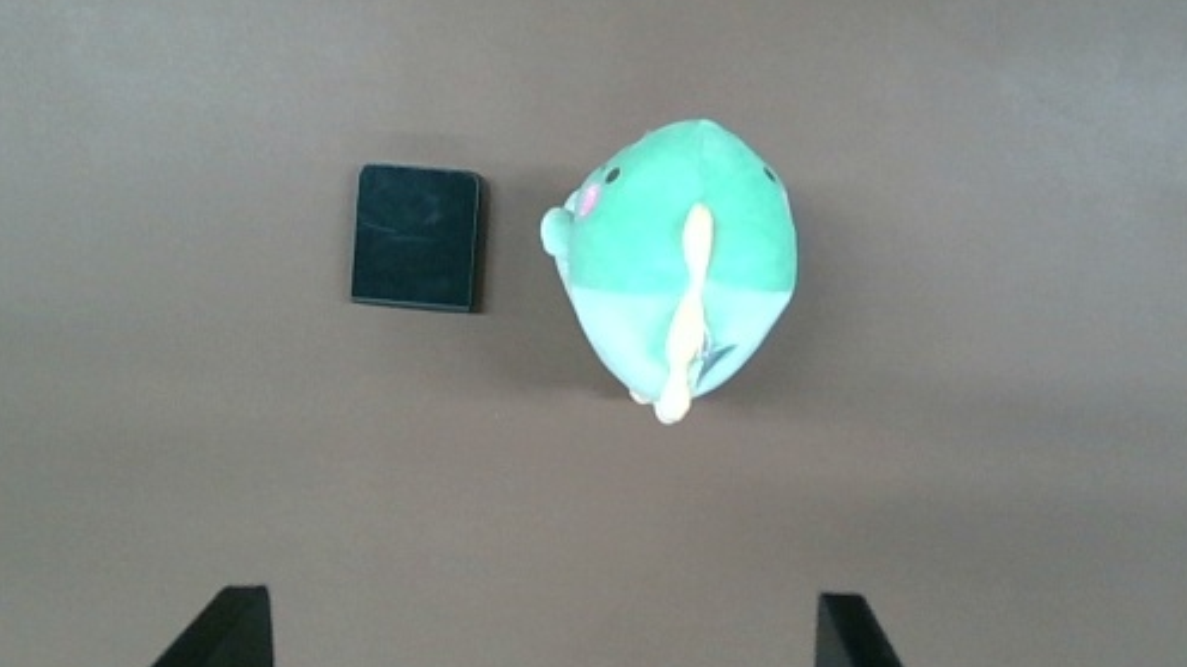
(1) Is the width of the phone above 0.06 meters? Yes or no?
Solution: yes
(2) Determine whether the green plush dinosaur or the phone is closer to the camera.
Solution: The green plush dinosaur is closest.
